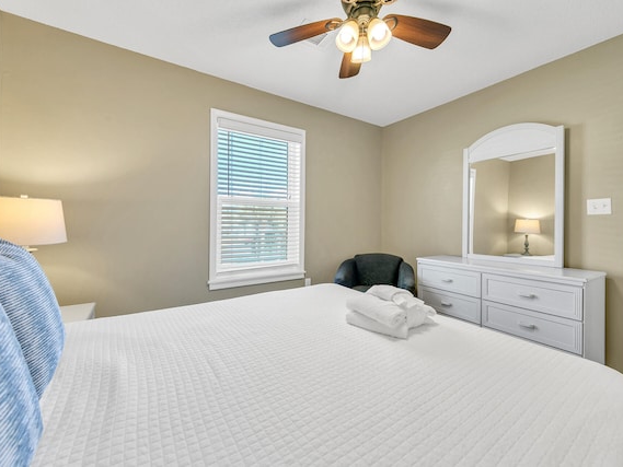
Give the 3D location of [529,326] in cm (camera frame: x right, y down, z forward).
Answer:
(156, 67, 207)

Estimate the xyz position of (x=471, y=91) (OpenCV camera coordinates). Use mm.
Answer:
(1558, -1396, 2795)

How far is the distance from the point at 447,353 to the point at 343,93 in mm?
2543

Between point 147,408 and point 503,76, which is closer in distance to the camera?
point 147,408

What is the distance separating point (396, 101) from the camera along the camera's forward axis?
2.99 meters

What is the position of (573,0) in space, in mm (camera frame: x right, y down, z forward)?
(1525, -1365, 1692)

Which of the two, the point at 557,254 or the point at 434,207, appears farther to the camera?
the point at 434,207

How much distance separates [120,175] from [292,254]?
1.71 meters

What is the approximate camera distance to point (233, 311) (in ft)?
5.06

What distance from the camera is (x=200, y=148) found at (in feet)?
7.86

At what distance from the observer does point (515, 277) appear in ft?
7.06

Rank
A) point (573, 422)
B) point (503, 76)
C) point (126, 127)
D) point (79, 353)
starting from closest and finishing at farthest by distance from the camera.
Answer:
point (573, 422) → point (79, 353) → point (126, 127) → point (503, 76)

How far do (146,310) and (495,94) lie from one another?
362 cm

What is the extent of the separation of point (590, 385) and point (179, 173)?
2.61 metres

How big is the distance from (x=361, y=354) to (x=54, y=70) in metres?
2.64

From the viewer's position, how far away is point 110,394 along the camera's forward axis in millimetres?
781

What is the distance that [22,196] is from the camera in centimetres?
160

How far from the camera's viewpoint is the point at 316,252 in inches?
125

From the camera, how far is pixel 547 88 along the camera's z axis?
2.35m

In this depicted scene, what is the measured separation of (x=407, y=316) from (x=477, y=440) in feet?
2.14

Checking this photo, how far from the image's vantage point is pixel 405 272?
2.82 m

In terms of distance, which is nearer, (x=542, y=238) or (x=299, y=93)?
(x=542, y=238)

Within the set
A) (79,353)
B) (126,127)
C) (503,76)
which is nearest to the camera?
(79,353)
